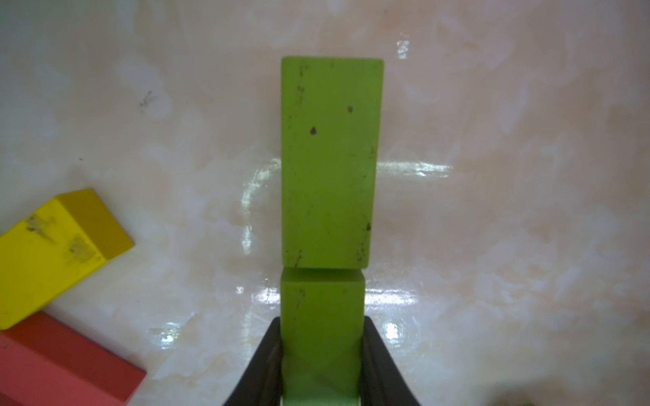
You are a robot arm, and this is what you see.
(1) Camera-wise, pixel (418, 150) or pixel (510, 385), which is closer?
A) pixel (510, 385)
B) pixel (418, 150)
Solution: B)
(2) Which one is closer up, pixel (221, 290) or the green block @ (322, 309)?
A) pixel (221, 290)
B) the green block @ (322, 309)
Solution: B)
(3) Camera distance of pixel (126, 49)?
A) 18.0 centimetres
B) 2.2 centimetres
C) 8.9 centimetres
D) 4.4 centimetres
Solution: C)
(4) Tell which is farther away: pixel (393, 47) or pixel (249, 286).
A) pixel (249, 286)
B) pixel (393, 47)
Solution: A)
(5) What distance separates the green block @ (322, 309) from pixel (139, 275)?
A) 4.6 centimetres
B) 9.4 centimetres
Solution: B)
